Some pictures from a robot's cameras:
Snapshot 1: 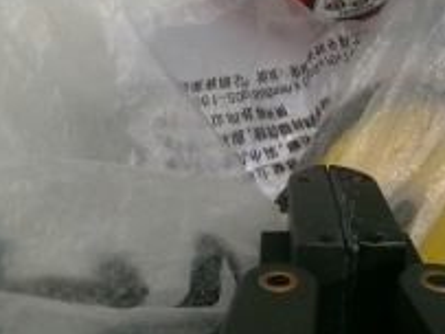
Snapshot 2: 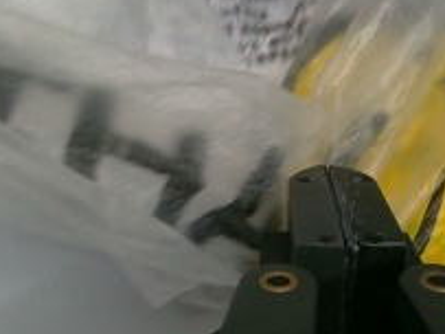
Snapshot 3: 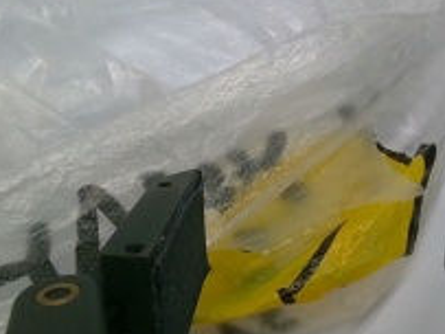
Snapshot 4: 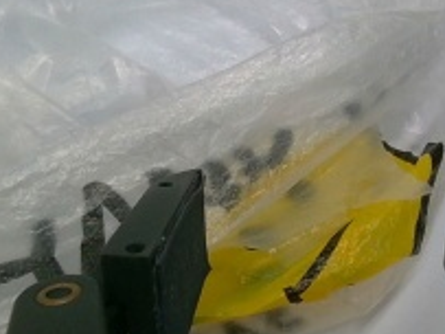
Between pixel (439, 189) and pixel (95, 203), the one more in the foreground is pixel (95, 203).
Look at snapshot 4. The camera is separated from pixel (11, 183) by 5 in.
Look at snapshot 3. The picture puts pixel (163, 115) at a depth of 5 in.
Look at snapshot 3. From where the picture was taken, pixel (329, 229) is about 5 in away.
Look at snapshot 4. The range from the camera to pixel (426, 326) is 6 in.
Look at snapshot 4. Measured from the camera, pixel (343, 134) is 6 in away.
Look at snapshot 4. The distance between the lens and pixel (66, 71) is 6 in.
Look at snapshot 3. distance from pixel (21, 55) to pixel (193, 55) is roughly 3 in
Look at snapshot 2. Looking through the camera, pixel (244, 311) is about 3 in away.
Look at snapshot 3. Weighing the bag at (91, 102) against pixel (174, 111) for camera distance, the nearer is pixel (174, 111).
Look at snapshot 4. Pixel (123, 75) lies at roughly 7 in from the camera.
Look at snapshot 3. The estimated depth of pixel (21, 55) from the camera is 7 in.
